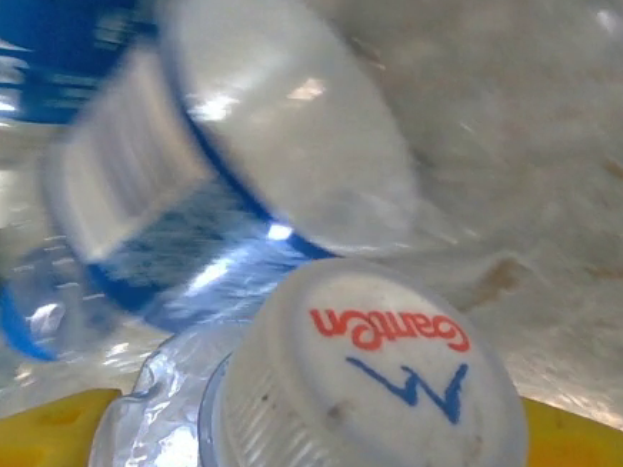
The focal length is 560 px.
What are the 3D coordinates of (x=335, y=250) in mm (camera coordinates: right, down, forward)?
(3, 2, 83)

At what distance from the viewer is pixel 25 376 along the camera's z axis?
207 mm

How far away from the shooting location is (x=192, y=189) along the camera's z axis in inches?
3.01

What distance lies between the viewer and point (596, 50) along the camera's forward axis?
0.328 feet

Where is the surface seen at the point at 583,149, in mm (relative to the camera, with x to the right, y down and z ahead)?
(49, -15, 104)

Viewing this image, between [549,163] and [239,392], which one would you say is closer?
[239,392]

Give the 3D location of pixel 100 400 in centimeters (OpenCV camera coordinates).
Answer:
(-3.2, 2.5, 8.3)

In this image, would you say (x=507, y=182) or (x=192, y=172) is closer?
(x=192, y=172)

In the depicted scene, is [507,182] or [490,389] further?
[507,182]

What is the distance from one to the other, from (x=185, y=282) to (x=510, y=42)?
7.5cm

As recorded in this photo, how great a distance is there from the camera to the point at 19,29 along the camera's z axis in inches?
3.92

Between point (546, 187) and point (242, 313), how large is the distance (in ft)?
0.203

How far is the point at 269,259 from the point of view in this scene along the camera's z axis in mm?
82

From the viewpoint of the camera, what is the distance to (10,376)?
8.06 inches

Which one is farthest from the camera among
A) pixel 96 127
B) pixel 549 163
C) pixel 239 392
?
pixel 549 163

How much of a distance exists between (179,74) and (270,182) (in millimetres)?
19

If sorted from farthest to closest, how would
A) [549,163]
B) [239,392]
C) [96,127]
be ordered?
[549,163] → [96,127] → [239,392]

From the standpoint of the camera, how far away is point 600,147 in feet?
0.338

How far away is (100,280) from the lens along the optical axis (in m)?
0.093

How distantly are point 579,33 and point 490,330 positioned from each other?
6.0 cm

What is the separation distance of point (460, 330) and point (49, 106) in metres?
0.094

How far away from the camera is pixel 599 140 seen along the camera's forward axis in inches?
4.04
